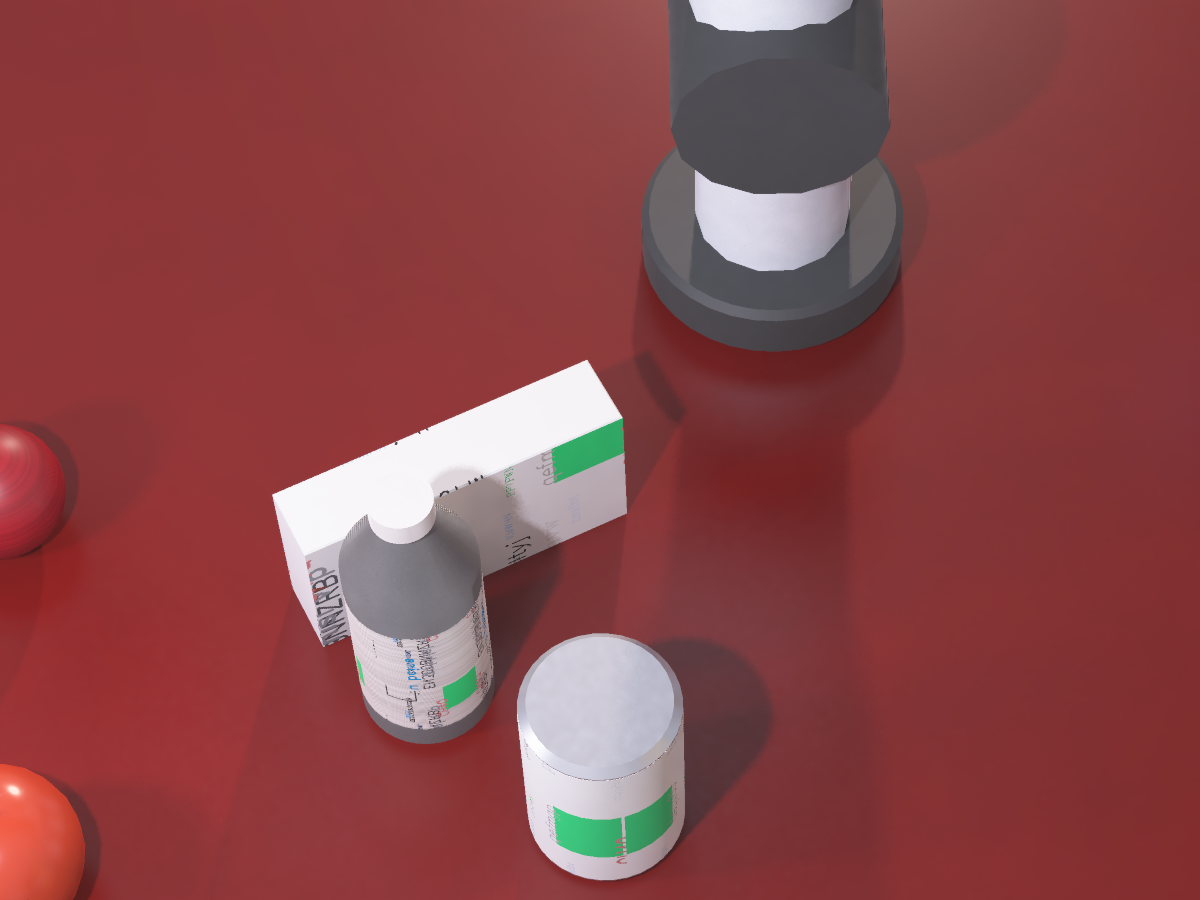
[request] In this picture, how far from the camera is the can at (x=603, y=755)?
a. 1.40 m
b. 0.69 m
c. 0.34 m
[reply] a
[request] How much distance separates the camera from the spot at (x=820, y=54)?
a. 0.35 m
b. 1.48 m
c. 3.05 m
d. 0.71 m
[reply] b
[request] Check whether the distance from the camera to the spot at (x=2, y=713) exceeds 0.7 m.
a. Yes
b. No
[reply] a
